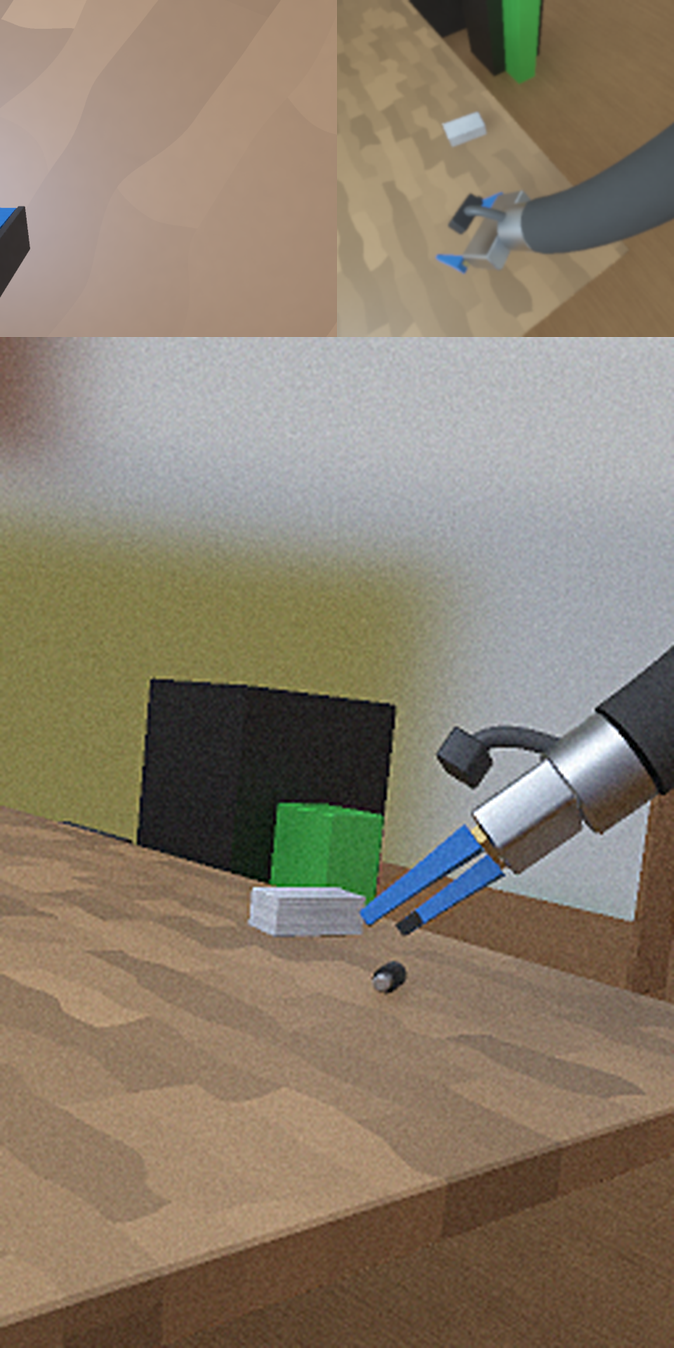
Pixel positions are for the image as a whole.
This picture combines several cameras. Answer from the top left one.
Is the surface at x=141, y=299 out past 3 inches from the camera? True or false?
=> True
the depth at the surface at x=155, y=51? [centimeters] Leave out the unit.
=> 21.5
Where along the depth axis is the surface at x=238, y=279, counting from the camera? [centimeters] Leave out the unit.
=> 16.5
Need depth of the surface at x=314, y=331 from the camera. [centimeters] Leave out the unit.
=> 15.2
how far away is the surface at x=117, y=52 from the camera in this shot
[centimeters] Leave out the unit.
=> 22.0
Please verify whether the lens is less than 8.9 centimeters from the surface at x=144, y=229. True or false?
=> False
